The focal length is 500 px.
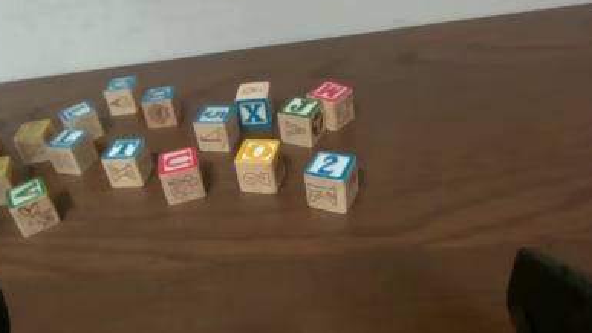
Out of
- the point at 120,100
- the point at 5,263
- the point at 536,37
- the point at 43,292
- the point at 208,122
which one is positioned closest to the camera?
the point at 43,292

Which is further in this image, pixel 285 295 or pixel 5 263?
pixel 5 263

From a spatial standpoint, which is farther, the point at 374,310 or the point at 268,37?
the point at 268,37

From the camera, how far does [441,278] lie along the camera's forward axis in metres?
0.305

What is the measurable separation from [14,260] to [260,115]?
0.763 ft

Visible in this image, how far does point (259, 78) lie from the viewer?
1.771 ft

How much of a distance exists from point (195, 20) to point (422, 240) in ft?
1.307

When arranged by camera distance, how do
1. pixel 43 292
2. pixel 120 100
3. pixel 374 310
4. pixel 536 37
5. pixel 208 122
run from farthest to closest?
pixel 536 37, pixel 120 100, pixel 208 122, pixel 43 292, pixel 374 310

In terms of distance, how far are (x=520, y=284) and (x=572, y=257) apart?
243 millimetres

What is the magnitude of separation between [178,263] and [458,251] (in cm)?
17.9

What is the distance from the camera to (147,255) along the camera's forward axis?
0.343 m

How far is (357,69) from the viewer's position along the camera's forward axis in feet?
1.733

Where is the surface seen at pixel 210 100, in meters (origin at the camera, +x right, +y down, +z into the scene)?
(-0.091, -0.070, 0.515)

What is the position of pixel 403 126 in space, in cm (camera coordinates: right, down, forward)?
(9.0, -3.5, 43.4)

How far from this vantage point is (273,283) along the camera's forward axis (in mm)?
315

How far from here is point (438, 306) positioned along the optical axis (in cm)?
29.0

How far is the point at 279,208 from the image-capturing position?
368 mm

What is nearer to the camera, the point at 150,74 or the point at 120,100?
the point at 120,100

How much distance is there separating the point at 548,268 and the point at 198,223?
11.74 inches

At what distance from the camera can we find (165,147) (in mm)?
450

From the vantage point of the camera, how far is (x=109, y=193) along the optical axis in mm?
406

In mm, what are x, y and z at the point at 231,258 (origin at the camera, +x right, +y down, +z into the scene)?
(-44, 61, 334)

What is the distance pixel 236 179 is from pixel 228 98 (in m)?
0.141
